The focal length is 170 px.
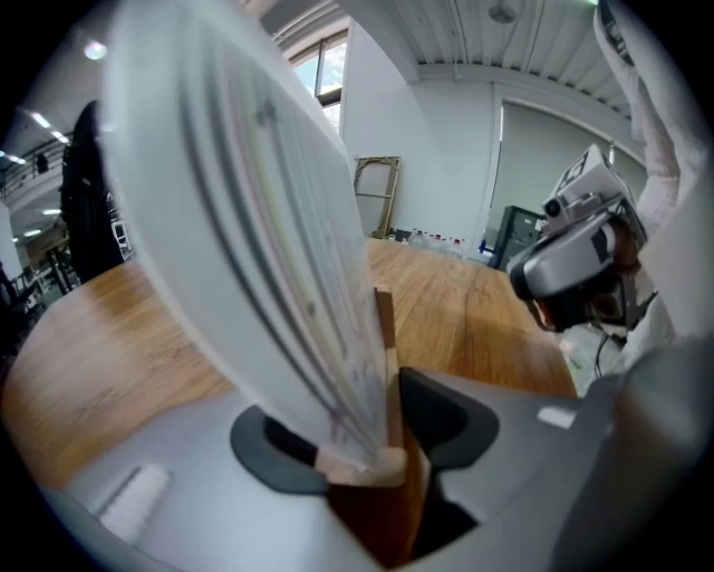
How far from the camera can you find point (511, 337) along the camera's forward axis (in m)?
0.158

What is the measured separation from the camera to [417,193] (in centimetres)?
206.3

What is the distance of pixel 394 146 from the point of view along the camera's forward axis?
6.349ft

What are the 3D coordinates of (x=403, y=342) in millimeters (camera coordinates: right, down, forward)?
(40, 54, 153)

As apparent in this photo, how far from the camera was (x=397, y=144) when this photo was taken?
1.899 metres

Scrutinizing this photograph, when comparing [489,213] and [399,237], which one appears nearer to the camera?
[489,213]

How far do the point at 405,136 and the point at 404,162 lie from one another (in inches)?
14.59

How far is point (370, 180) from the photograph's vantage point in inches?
89.01

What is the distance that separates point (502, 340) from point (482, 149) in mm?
2522

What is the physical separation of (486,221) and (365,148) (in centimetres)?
202.6

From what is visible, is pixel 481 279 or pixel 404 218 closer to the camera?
pixel 481 279

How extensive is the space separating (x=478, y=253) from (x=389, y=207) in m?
1.355

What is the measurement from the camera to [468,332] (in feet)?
0.548

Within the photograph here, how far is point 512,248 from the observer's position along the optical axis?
138.3 centimetres

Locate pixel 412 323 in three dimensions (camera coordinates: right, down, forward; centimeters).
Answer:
(5.6, 4.1, 17.8)

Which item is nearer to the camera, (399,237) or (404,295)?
(404,295)

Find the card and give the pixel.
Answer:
(258,222)

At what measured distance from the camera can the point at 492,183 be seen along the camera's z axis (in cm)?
156.5
